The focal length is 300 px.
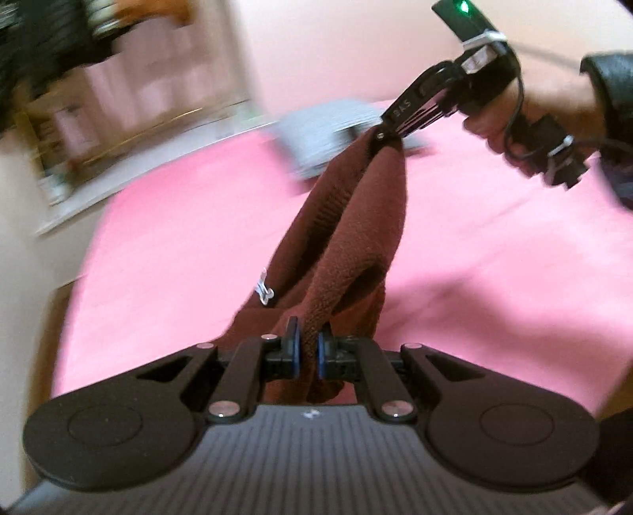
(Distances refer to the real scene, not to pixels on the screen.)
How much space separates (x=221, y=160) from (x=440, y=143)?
830 mm

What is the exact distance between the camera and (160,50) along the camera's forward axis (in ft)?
4.473

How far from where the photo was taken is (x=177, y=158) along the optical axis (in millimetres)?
1259

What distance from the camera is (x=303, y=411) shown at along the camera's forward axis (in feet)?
0.203

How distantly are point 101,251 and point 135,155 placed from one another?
1.017 metres

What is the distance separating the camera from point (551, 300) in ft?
1.384

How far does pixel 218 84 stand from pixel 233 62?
16.3 cm

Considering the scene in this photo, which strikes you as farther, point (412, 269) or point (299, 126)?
point (299, 126)

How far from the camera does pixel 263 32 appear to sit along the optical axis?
3.440 ft

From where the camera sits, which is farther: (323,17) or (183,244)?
(323,17)

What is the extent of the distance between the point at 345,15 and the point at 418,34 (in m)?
0.423

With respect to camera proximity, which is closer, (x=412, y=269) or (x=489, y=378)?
(x=489, y=378)

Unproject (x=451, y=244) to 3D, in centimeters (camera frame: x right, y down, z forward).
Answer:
(29.2, -1.9, 57.6)

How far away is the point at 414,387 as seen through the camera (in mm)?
79

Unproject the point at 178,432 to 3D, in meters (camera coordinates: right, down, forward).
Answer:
(-0.028, 0.038, 0.049)

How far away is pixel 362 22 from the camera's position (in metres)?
1.108

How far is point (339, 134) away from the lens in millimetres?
789

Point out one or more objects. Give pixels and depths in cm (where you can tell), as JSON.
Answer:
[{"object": "brown garment", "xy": [356, 237]}, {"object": "pink bedcover", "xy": [178, 257], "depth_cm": 70.4}, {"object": "dark sleeve", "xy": [611, 87]}, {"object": "small pale tag", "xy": [264, 292]}]
